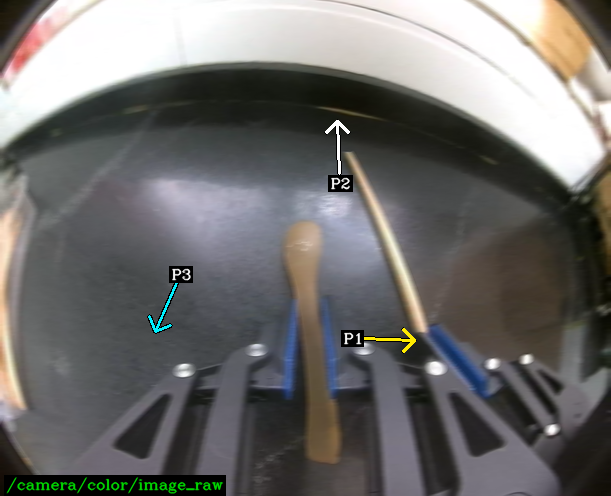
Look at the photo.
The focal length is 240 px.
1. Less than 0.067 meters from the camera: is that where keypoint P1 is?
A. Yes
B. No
B
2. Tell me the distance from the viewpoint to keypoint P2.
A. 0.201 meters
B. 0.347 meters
A
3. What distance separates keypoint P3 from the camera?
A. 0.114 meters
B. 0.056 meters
A
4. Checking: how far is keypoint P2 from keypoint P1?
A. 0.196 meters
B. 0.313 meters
A
